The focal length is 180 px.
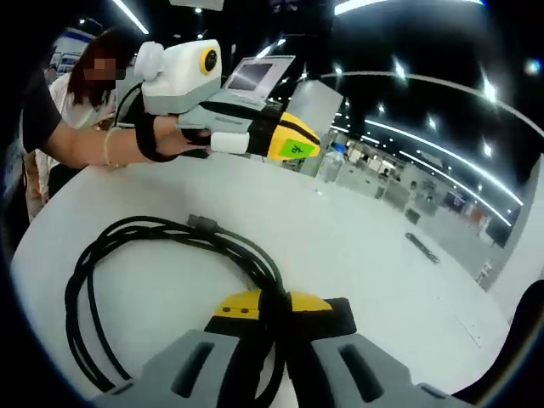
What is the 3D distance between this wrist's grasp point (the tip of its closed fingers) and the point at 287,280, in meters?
0.036

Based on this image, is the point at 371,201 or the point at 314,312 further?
the point at 371,201

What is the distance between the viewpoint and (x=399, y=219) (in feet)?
2.174

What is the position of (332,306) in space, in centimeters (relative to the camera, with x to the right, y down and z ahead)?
(2.6, 5.2, 7.9)

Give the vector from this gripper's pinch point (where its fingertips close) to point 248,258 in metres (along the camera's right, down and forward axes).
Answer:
(-0.040, -0.008, 0.022)

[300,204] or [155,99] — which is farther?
[300,204]

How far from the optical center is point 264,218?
9.78 inches

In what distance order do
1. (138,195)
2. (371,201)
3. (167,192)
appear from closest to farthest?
(138,195)
(167,192)
(371,201)

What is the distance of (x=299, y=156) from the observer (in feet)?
0.543

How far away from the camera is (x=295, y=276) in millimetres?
168

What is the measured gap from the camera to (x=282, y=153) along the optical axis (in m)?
0.159

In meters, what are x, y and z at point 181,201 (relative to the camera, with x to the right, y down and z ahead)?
(-0.126, -0.004, 0.200)

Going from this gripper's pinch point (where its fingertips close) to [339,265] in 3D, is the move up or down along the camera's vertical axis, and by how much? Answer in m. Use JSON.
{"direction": "down", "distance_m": 0.022}

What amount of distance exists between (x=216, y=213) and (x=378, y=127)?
5706 millimetres

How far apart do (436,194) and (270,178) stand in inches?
228.25

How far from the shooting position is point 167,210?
0.567 ft

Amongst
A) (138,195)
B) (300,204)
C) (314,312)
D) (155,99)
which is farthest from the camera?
(300,204)

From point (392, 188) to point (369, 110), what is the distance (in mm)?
3522

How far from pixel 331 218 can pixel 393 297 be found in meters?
0.196

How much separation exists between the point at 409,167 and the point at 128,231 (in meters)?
6.184

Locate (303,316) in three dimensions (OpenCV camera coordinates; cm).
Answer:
(1.0, 5.2, 7.2)

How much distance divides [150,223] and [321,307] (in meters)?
0.167

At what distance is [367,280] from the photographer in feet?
0.658

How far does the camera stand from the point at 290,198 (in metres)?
0.353

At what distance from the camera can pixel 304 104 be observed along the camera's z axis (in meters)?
4.189

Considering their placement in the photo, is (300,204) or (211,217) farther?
(300,204)

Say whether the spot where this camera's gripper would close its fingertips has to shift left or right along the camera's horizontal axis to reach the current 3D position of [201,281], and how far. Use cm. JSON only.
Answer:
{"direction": "left", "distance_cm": 7.4}
